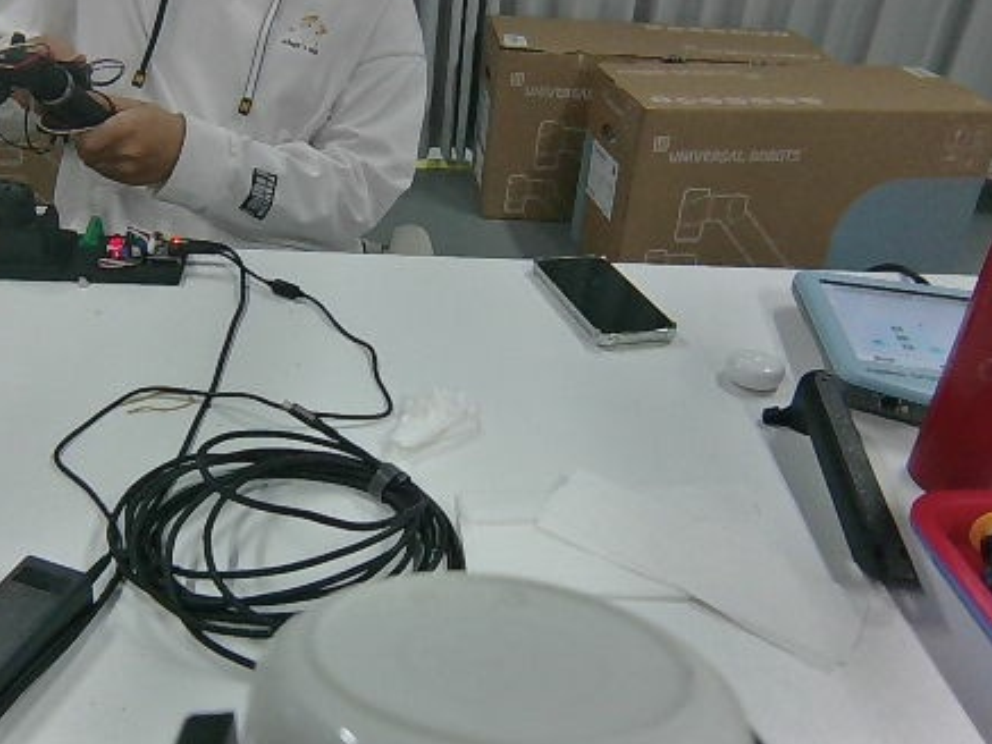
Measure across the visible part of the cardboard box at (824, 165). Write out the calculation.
Physical span ≈ 98.3 cm
Edges: (586, 165), (988, 165)
Span in pixels = 988 - 586 = 402 px
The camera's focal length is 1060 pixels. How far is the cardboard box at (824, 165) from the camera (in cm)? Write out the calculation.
Depth = focal length · physical span / span in pixels = 1060 · 98.3 / 402 = 259.2 cm
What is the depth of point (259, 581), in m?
0.664
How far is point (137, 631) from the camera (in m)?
0.629
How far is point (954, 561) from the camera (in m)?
0.666
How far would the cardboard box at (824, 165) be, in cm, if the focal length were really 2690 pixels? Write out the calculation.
Depth = focal length · physical span / span in pixels = 2690 · 98.3 / 402 = 657.8 cm
